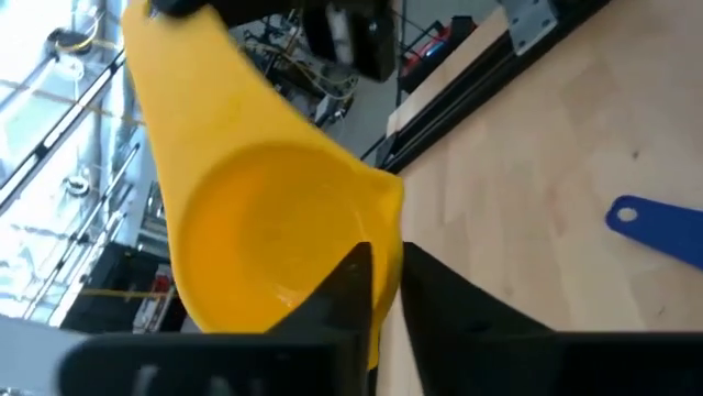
Looking at this photo, would you say the point at x=498, y=219 is nearer to the camera than the point at x=392, y=121? (yes/no)
Yes
The point at x=659, y=248 farther than the point at x=379, y=248 by? Use cm.
The camera's distance to the point at x=659, y=248 is greater than its distance to the point at x=379, y=248 by 12.4 cm.
Work out how far the point at x=559, y=212 is from the camera's viewpoint. Use cm.
The picture puts the point at x=559, y=212 at a depth of 31.3 cm.
How much is the distance from the point at x=89, y=40 to the point at x=47, y=200? Use cm.
The real-world distance between the point at x=89, y=40 and the point at x=47, y=200 is approximately 182.8 cm.
Compute the depth of the point at x=47, y=200 in camera coordinates. Use cm.
From where the picture was taken, the point at x=47, y=200 is about 388.7 cm away.
Tell me the distance from the viewpoint to the point at x=89, y=40. Use cm.
The distance between the lens and the point at x=89, y=40 is 387.9 cm.
distance from the point at x=379, y=248 to the point at x=498, y=219? Use cm.
The point at x=379, y=248 and the point at x=498, y=219 are 30.2 cm apart.
need distance the point at x=392, y=121 to the point at x=659, y=248
Use cm.
The 3D distance between the point at x=392, y=121 and the point at x=659, y=248 comes to 52.4 cm.
